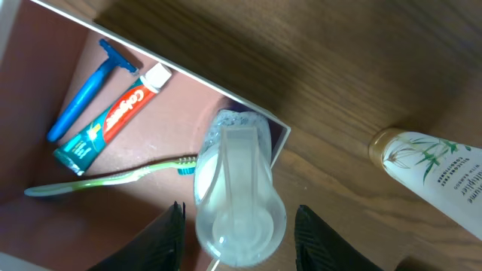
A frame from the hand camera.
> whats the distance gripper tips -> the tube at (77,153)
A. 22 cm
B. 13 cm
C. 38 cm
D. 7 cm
A
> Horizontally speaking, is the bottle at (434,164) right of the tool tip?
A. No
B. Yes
B
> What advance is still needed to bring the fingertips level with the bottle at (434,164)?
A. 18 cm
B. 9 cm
B
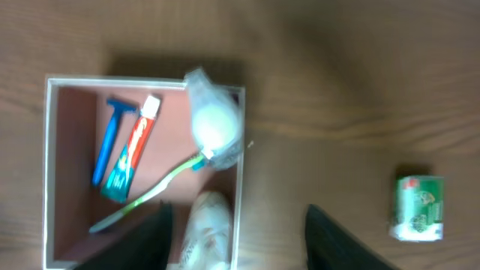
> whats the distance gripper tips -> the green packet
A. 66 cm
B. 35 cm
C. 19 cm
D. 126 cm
B
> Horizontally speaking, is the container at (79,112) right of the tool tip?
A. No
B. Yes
A
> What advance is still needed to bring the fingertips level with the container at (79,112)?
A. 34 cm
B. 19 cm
B
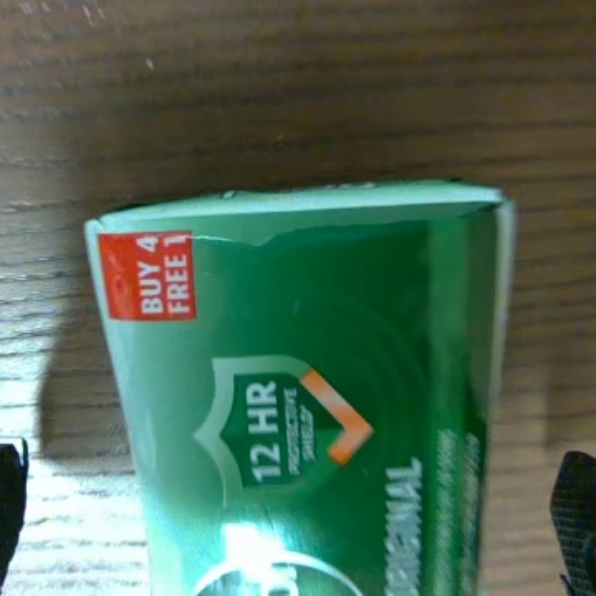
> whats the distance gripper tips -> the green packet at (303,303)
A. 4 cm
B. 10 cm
A
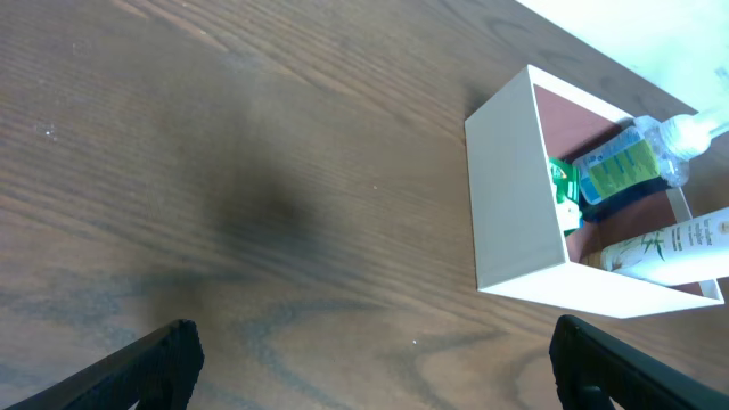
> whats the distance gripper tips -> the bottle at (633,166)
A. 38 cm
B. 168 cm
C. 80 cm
A
